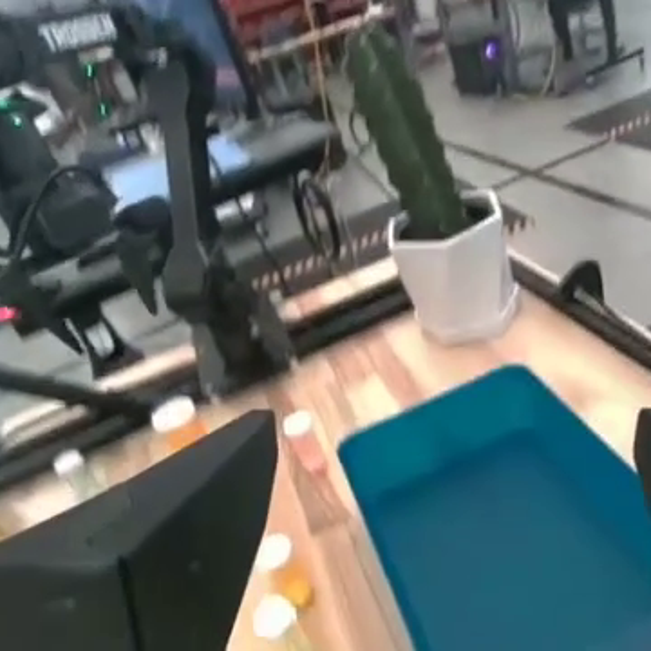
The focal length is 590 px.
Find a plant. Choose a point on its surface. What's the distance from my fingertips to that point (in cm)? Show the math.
Where the fingertips would meet: at (448, 434), depth ≈ 10.9 cm
Plant: at (389, 93), depth ≈ 60.9 cm
Forward = object depth − fingertip depth = 60.9 − 10.9 = 50.0 cm
Right of the fingertips ≈ -1.2 cm
Down from the fingertips ≈ -26.8 cm
Distance = √(forward² + right² + down²) = √(50.0² + (-1.2)² + (-26.8)²) = 56.7 cm
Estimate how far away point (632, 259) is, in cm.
278.1
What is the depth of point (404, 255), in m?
0.683
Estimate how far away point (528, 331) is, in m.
0.709
